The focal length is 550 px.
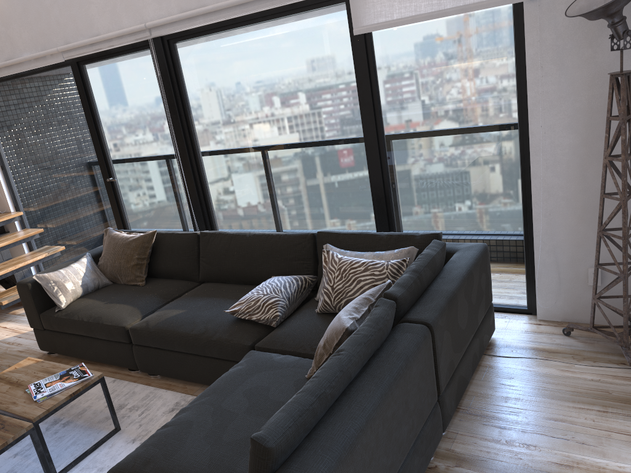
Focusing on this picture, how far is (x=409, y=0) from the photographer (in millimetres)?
3022

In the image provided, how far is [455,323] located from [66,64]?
13.0ft

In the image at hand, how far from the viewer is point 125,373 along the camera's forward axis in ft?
11.5

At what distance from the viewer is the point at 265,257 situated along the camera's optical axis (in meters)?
3.51

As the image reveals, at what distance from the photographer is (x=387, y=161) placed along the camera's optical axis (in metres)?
3.52

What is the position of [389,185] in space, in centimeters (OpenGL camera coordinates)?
(48, 39, -357)

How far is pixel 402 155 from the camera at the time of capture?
136 inches

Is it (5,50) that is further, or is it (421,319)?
(5,50)

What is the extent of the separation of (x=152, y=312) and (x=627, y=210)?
277 centimetres

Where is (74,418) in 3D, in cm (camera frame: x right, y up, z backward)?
(-136, -98, -309)

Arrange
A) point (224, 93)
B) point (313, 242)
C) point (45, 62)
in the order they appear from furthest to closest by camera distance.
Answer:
point (45, 62) > point (224, 93) > point (313, 242)

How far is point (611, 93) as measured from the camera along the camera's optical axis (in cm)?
250

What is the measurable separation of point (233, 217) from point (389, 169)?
1.42m

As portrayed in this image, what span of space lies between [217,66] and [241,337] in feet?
6.78

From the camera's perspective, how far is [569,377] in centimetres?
271

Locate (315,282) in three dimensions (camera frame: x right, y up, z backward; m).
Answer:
(0.00, -0.23, -3.31)

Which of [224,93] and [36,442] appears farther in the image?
[224,93]

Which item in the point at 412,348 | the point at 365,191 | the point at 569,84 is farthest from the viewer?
the point at 365,191

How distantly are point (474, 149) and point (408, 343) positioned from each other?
5.11 feet

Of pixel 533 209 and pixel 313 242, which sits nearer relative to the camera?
pixel 533 209

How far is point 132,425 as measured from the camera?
293 cm

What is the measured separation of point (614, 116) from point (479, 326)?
1.21 meters

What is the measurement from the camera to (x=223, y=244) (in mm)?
3712
